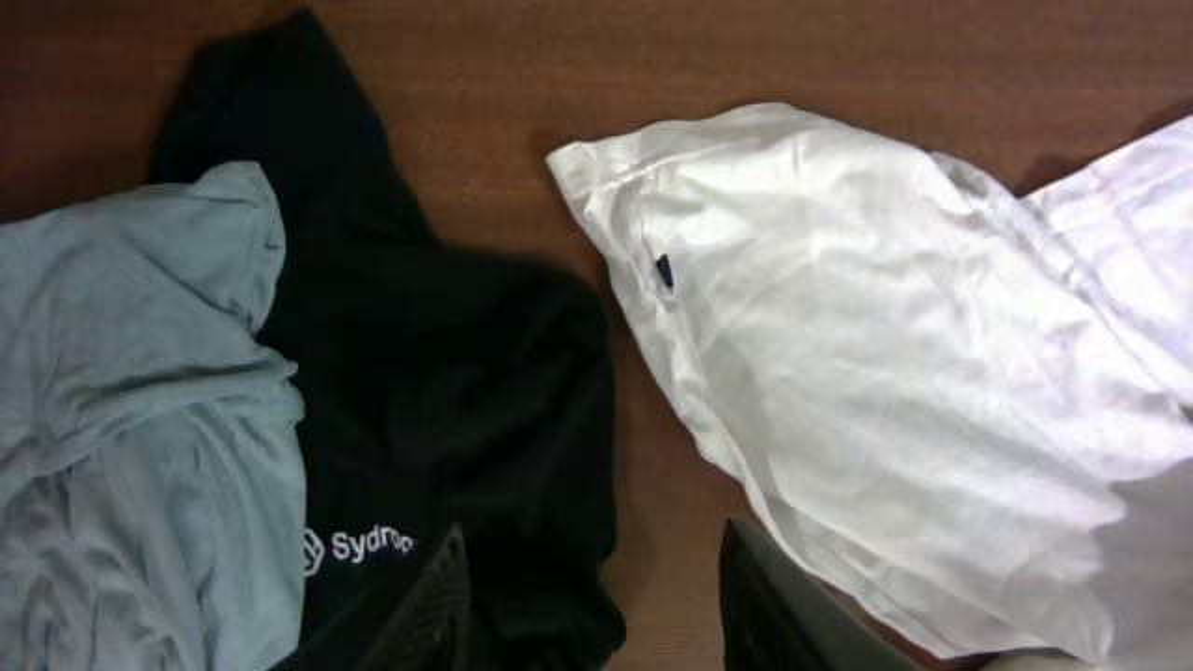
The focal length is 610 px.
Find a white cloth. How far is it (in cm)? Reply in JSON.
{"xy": [946, 431], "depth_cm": 30.8}
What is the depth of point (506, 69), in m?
0.299
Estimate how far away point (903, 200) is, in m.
0.285
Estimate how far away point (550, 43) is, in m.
0.301
